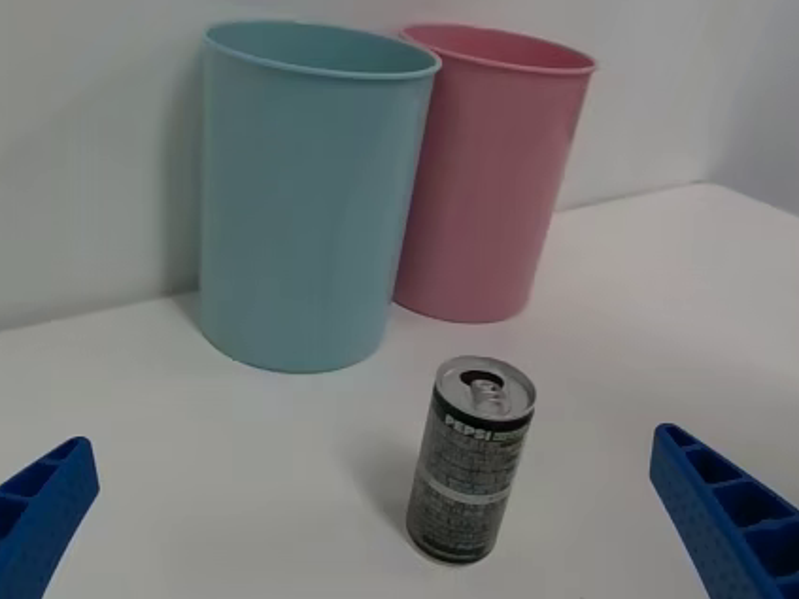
How long is the can located at column 476, row 458 physically, in inches? Round it. Digits only. 4
Determine whether the can located at column 476, row 458 is wider than 5 inches. Write 1 for yes and 0 for no. 0
What's farther from the viewpoint: the can located at column 476, row 458 or the light blue bin located at column 305, row 191? light blue bin
